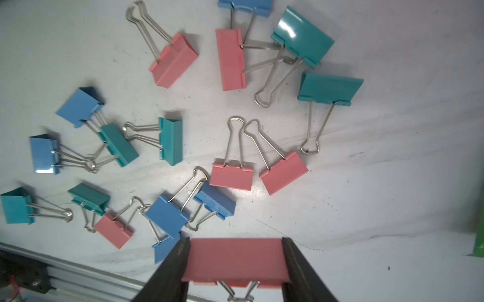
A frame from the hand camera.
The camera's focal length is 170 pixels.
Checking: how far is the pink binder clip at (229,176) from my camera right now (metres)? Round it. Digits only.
0.20

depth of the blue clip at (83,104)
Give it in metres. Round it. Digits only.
0.20

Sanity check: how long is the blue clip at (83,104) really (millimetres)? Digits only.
51

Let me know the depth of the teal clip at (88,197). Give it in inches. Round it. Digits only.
9

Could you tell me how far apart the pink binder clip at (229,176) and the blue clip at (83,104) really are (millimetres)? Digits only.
192

